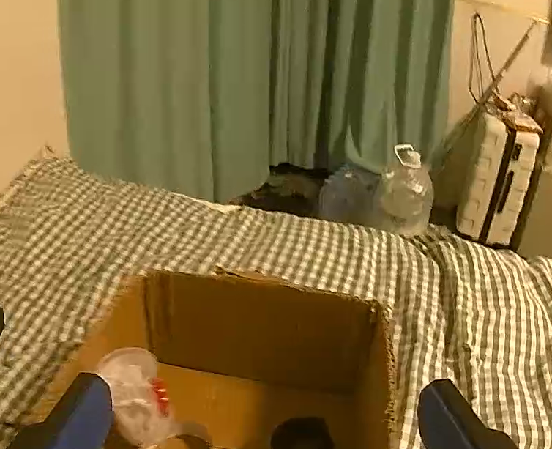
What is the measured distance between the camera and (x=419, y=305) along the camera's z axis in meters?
0.63

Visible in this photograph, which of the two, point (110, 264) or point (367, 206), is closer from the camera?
point (110, 264)

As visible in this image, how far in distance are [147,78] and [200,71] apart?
34.0cm

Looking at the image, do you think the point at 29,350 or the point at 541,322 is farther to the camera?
the point at 541,322

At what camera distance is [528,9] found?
1.84 meters

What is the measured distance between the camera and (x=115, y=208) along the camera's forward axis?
833mm

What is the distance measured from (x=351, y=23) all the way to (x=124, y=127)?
142.6 cm

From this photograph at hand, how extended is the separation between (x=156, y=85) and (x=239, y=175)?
33.32 inches

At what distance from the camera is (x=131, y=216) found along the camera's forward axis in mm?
817

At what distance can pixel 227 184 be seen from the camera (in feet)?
6.90

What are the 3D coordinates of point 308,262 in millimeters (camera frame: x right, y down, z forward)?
(52, 61, 721)

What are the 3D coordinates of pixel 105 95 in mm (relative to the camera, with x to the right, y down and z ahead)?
(-495, -383, 1218)

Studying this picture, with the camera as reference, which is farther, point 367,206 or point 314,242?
point 367,206

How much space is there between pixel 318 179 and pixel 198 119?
3.427 ft

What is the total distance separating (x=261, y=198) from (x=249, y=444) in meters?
1.92

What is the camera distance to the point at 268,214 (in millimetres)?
866

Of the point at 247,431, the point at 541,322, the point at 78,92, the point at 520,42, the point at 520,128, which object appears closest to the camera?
the point at 247,431

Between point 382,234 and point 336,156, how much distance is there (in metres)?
1.67

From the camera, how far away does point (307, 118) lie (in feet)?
8.31

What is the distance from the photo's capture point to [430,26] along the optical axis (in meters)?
2.07

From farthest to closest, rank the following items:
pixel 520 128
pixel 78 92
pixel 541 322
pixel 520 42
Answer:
pixel 520 42, pixel 520 128, pixel 78 92, pixel 541 322

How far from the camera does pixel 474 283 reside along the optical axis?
0.67m

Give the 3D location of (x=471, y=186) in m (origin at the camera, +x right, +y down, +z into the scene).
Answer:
(0.899, -0.186, 1.940)
